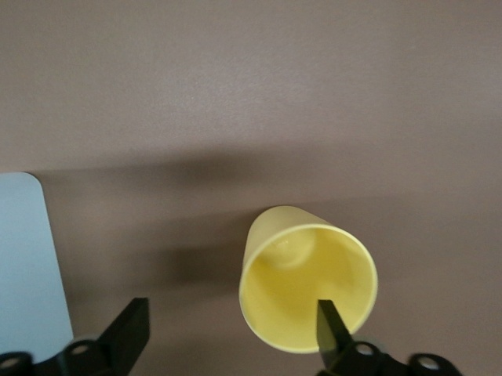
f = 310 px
- Do you have the cup in sight? Return a boolean.
- true
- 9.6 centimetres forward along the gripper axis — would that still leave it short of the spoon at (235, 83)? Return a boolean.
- not in this picture
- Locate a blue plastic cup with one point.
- not in this picture
